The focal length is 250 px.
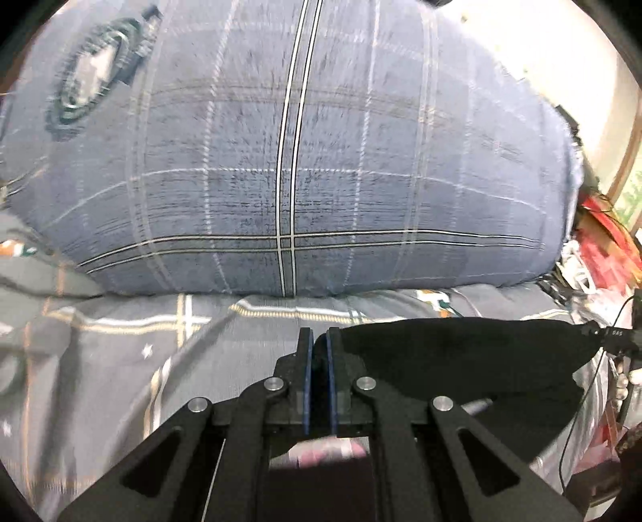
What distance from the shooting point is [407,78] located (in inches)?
8.14

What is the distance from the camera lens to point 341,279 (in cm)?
32.1

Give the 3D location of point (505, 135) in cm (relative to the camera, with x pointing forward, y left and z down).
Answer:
(26.6, -29.9, -21.3)

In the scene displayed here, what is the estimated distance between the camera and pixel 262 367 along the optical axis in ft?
0.755

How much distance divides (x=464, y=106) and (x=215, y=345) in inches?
16.73

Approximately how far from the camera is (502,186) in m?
0.305

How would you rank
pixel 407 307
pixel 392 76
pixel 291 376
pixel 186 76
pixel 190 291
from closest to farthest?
pixel 291 376, pixel 186 76, pixel 392 76, pixel 190 291, pixel 407 307

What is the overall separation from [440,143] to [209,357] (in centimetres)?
36.2

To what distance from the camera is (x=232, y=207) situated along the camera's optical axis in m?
0.232

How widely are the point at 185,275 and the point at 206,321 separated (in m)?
0.062

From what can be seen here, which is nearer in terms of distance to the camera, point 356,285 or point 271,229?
point 271,229

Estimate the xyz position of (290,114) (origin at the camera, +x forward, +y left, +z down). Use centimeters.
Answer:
(20.3, 2.7, -14.8)

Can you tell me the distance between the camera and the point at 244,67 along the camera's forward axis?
168 millimetres

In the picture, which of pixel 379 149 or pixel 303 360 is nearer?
pixel 303 360

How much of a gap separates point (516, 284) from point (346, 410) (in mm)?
627

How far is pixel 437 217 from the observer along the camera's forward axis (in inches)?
11.86

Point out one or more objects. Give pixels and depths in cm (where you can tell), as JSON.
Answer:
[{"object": "black pants", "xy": [453, 361]}, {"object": "bed sheet", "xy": [120, 353], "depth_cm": 18.9}, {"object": "blue plaid pillow", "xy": [301, 152], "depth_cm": 22.4}]

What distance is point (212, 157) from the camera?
0.203 meters
